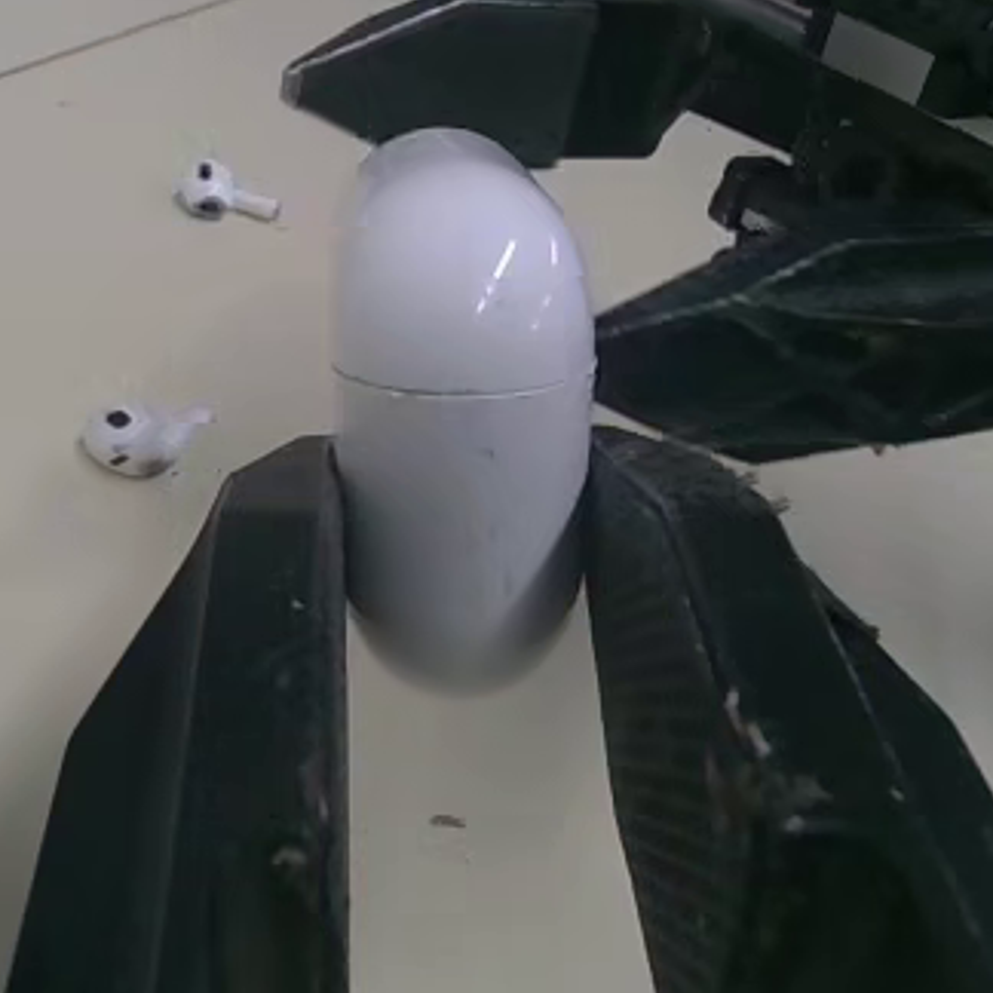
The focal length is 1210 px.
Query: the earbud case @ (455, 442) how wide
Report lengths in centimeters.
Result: 1.8
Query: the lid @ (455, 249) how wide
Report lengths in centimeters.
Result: 1.8
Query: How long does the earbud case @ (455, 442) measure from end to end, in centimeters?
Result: 4.3
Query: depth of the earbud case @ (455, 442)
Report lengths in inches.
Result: 3.3
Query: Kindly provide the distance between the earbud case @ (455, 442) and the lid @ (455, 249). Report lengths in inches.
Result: 0.5
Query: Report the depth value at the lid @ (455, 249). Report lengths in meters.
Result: 0.085
